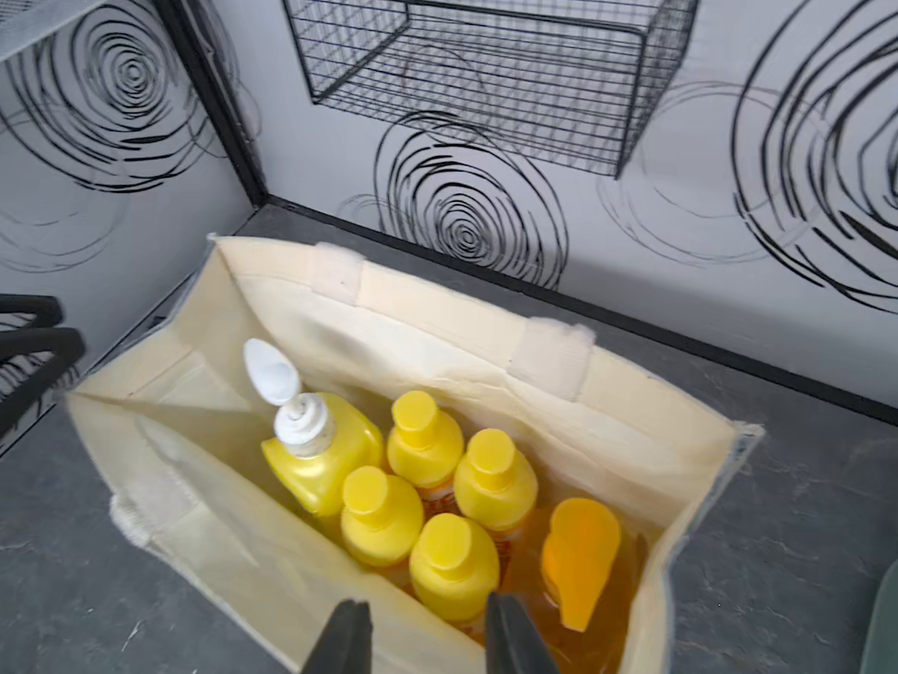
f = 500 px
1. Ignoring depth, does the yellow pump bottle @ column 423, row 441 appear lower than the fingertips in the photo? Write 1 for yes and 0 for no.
0.
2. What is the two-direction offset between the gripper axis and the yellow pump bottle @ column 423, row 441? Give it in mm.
It's 4 millimetres left and 107 millimetres down in the gripper's frame.
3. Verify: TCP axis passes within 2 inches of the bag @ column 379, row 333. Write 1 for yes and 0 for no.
0
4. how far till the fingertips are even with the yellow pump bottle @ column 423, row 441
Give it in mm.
Approx. 190 millimetres.
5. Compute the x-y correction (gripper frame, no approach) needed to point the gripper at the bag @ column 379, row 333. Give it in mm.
The alignment correction needed for the bag @ column 379, row 333 in the tool frame is 35 millimetres left and 60 millimetres down.
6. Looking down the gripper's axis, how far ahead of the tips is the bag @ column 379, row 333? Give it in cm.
Estimated 23.7 centimetres.
